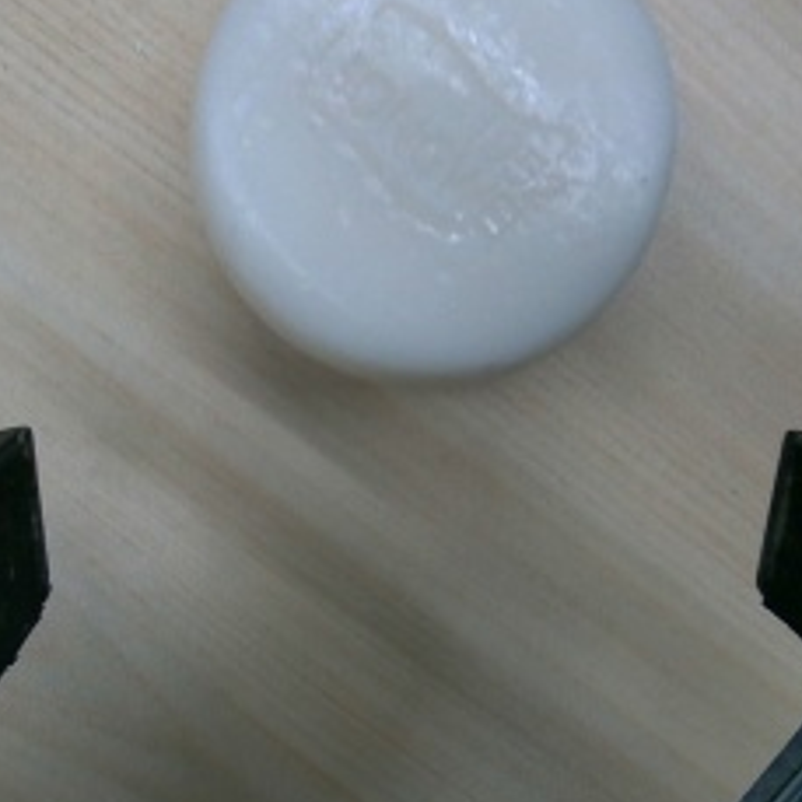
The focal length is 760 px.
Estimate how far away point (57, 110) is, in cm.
13.0
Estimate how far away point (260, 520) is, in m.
0.138
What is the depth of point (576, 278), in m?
0.099
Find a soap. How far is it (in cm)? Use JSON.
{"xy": [436, 169], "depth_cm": 9.6}
